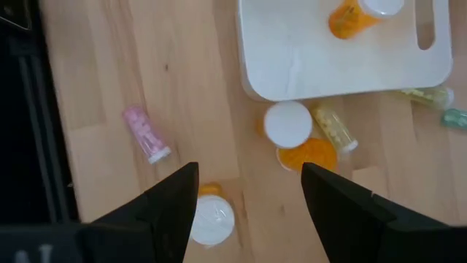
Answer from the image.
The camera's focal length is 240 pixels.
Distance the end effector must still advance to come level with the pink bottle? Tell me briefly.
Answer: Around 0.143m forward.
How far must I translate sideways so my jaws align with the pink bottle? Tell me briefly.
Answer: From here, 0.104m left.
